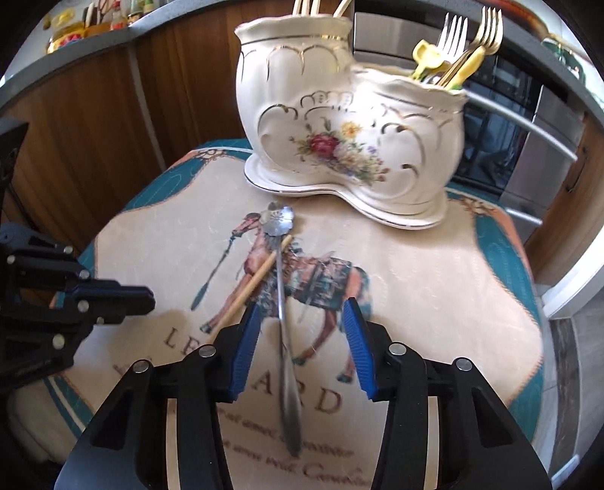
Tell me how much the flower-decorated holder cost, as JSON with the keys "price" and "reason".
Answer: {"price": null, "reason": "The photo shows no price, so I can't tell what it cost."}
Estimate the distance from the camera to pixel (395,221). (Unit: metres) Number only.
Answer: 0.15
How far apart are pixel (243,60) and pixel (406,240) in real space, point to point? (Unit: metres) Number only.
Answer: 0.18
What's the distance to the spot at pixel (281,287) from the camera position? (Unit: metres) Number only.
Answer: 0.15
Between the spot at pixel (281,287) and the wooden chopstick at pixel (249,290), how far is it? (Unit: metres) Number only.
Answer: 0.02
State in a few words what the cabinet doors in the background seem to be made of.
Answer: Brown wood or wood veneer
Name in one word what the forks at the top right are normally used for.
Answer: Eating
